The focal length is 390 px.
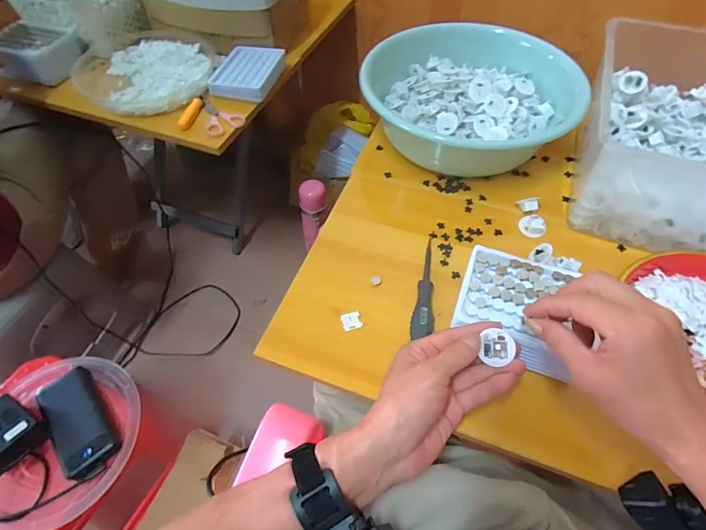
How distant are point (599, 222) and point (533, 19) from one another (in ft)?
1.923

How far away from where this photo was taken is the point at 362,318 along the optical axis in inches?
17.09

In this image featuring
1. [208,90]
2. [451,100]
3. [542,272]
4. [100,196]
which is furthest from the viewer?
[100,196]

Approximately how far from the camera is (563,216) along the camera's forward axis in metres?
0.511

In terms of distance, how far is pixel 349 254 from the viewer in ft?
1.550

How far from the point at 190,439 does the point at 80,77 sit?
627 millimetres

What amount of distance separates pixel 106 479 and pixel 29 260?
365mm

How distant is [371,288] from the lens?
0.452m

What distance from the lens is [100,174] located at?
2.804ft

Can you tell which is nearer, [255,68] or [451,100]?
[451,100]

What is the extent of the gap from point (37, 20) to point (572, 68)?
2.980 ft

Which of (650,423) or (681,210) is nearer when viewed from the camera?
(650,423)

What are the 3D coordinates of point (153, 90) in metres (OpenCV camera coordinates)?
(-0.335, -0.292, 0.650)

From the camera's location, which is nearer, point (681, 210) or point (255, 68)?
point (681, 210)

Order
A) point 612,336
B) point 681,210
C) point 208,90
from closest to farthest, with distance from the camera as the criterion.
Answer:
1. point 612,336
2. point 681,210
3. point 208,90

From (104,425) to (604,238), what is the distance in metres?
0.727

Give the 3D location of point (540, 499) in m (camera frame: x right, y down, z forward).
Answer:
(0.160, 0.200, 0.330)

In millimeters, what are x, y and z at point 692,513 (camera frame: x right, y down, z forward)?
(237, 173, 270)

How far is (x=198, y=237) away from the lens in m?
1.096

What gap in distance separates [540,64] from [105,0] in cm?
75.3

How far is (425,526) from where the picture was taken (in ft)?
1.104

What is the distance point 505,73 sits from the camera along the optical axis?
601 mm

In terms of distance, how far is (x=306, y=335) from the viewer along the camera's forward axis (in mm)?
419
